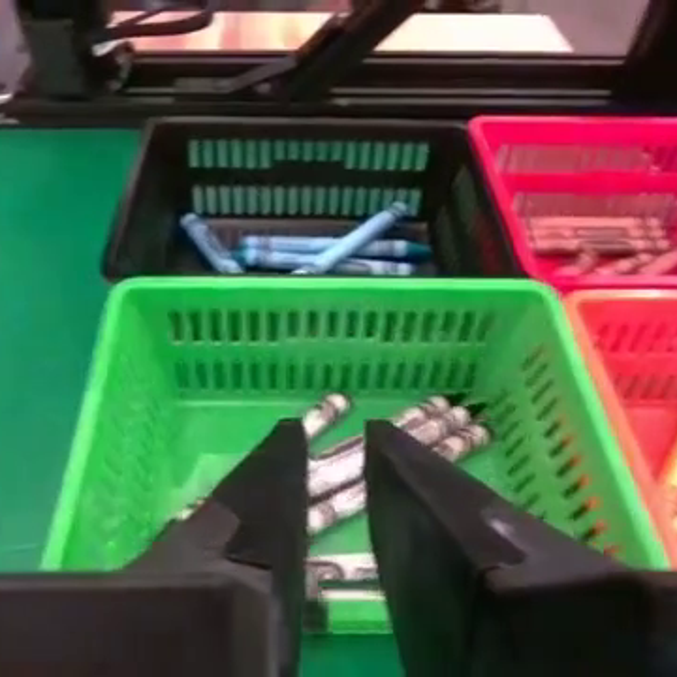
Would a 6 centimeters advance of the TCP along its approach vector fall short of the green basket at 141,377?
Yes.

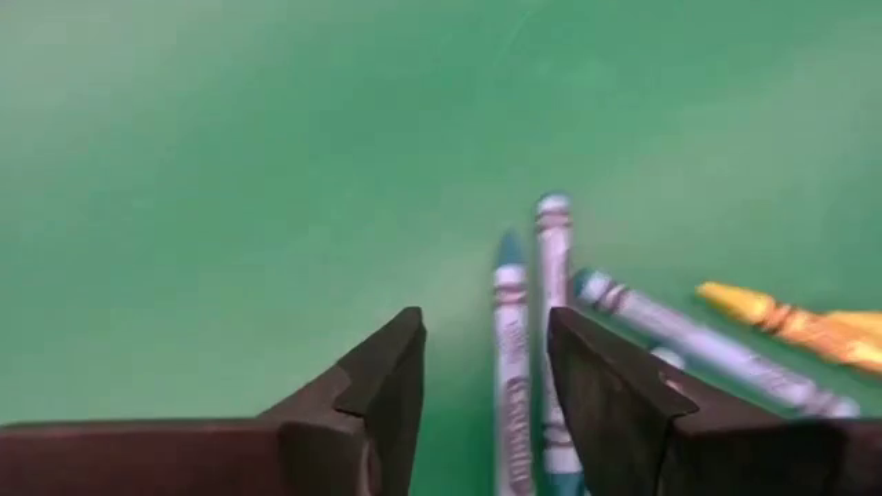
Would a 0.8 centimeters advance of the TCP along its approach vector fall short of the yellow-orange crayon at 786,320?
Yes.

